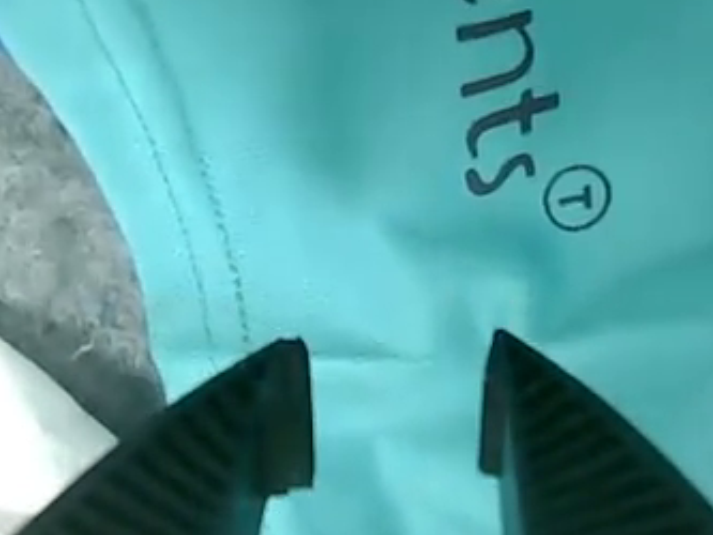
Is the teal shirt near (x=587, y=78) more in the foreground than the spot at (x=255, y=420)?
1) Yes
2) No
2

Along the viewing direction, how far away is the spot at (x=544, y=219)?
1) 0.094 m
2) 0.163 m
2

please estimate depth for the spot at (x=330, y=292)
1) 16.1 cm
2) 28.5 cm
1

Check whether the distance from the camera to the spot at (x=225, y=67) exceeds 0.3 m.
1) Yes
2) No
2

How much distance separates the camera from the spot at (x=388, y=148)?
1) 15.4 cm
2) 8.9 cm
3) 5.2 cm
1

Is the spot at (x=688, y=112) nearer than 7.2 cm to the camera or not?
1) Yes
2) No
2

